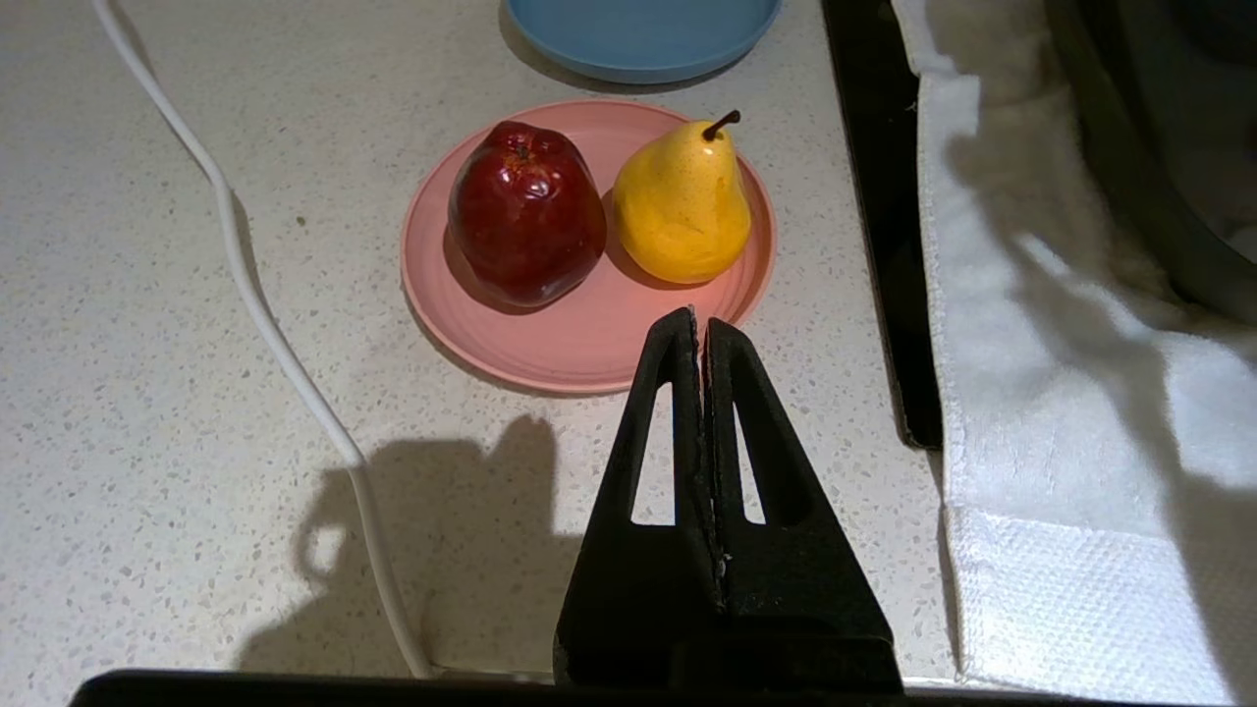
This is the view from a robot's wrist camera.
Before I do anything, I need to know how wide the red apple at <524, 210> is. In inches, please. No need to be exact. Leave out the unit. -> 3
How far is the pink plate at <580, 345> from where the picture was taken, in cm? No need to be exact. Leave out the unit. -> 32
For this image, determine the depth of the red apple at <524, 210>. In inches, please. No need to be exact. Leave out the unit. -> 11
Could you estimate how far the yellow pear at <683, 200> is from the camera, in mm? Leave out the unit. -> 284
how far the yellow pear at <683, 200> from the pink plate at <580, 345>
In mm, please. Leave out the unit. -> 85
